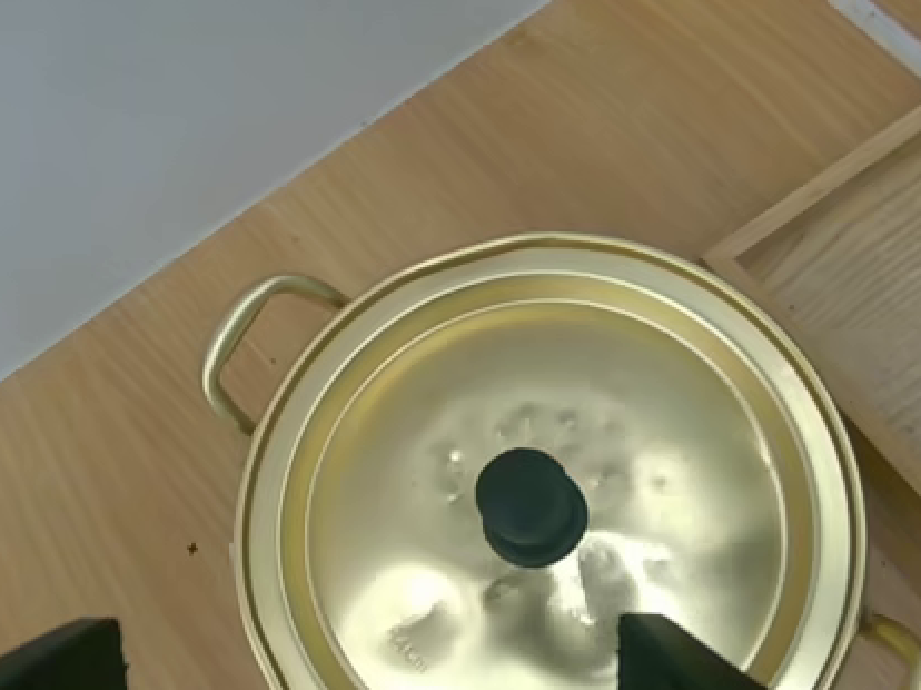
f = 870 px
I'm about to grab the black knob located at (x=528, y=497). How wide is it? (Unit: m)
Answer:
0.025 meters
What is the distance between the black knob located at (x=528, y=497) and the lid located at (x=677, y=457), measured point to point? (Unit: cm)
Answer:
5.0 centimeters
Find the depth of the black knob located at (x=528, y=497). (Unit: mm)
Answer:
210 millimeters
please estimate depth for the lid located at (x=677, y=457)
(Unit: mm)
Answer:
234 millimeters
